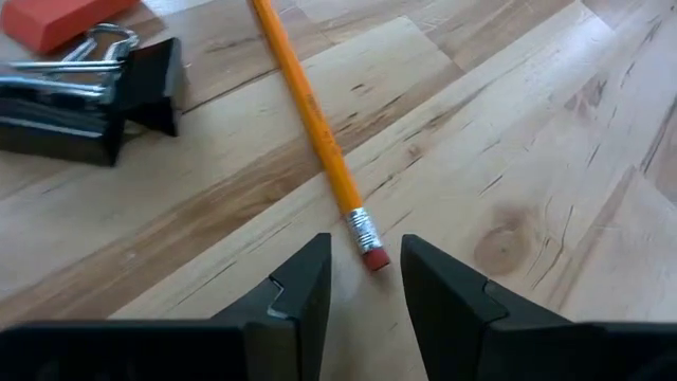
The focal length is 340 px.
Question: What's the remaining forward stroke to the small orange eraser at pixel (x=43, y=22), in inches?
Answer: 0.7 inches

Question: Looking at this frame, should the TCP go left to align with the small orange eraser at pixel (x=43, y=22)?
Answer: yep

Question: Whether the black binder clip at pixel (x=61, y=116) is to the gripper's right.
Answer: nope

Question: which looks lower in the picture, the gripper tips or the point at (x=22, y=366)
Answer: the point at (x=22, y=366)

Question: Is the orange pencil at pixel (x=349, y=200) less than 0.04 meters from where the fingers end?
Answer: yep

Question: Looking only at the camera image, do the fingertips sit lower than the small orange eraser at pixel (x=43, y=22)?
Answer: yep

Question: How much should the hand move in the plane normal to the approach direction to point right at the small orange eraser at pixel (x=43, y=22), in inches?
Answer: left by 3.9 inches, up by 2.7 inches

